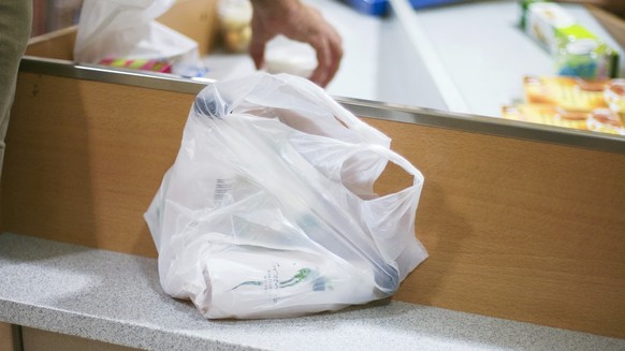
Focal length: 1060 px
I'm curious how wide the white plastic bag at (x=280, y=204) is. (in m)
0.32 metres.
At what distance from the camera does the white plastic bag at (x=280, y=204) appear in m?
1.26 metres.
